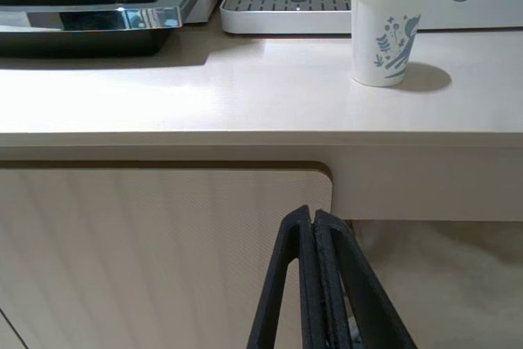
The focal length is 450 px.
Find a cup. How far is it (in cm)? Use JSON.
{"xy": [385, 8], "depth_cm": 39.4}
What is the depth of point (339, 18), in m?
0.537
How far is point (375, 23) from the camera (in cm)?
40.5
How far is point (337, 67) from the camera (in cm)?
48.6
